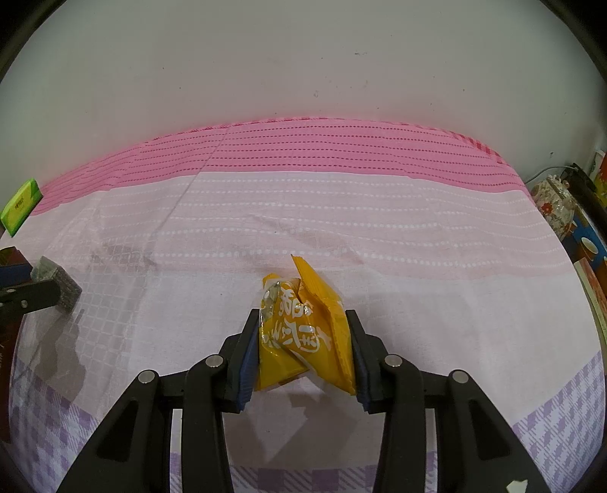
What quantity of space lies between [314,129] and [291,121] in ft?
0.134

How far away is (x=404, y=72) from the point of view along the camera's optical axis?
0.762 feet

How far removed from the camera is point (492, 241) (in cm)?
15.4

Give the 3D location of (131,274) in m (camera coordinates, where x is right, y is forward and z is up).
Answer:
(-0.125, 0.141, -0.015)

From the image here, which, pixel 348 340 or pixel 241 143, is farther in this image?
pixel 241 143

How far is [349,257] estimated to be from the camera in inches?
5.83

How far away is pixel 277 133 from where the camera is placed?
272 millimetres

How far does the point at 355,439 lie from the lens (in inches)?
3.15

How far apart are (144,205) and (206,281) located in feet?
0.425

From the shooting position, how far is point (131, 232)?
16.9 centimetres

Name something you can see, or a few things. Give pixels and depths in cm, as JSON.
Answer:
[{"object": "crumpled yellow snack packet", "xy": [299, 333], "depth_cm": 8.5}]

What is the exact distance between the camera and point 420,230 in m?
0.163

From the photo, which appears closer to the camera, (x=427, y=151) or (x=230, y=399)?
(x=230, y=399)

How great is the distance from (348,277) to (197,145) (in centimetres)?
26.7

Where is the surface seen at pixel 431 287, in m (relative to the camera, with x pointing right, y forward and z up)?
(0.084, 0.131, -0.021)

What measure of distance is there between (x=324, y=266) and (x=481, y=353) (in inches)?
4.57

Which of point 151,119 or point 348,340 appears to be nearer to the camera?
point 348,340

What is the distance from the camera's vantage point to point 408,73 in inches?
9.12
